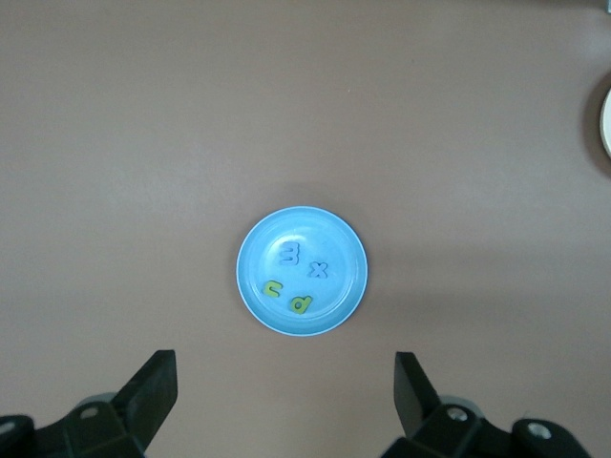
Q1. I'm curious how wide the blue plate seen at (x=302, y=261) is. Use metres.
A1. Approximately 0.199 m.

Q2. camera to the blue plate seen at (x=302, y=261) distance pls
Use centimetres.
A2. Approximately 58.5 cm.

